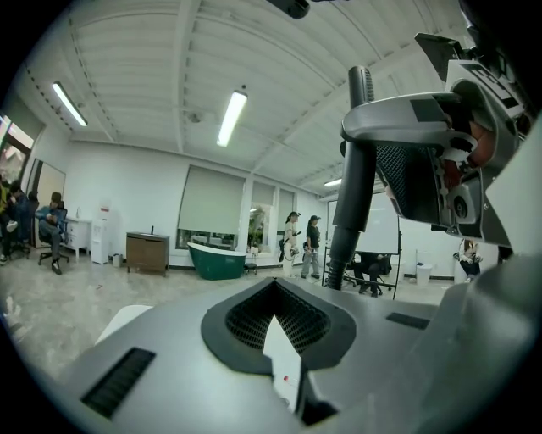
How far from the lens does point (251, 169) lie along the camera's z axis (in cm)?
329.4

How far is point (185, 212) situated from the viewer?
8.624ft

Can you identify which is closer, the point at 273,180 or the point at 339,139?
the point at 339,139

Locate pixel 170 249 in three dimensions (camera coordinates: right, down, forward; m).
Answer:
(-2.252, 0.758, 2.330)

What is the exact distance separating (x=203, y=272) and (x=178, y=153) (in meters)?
2.629

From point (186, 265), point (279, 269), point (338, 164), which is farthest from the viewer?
point (279, 269)

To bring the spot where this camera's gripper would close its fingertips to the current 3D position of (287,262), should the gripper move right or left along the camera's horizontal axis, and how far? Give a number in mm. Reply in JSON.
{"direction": "right", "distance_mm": 308}

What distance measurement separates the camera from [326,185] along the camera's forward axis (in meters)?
3.509

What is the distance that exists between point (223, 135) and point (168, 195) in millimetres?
1852

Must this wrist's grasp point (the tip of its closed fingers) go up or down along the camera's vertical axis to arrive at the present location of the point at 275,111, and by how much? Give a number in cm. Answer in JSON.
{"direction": "up", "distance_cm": 166.7}

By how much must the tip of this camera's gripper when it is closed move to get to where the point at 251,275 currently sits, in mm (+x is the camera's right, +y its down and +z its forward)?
(-497, 1359, 2719)

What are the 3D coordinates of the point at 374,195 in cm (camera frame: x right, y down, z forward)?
(150.5, -29.5, 157.9)

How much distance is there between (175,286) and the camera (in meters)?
1.609

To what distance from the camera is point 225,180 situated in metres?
3.209

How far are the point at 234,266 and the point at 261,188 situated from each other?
7.581 feet

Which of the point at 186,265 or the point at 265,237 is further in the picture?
the point at 265,237

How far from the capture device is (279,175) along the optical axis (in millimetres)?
3816

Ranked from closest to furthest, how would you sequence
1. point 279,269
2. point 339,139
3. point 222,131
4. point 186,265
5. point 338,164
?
point 222,131, point 339,139, point 186,265, point 338,164, point 279,269

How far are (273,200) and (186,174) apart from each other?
2.510m

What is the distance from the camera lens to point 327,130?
1.928 metres

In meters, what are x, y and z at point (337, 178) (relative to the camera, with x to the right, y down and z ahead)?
(1.929, -1.102, 3.485)

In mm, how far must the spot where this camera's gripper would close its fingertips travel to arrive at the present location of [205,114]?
2257

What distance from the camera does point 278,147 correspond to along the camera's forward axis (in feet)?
7.599

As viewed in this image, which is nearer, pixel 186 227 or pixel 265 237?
pixel 186 227

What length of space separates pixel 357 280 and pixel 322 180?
3.084 metres

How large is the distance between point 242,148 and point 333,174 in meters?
2.325

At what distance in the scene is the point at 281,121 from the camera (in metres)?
1.858
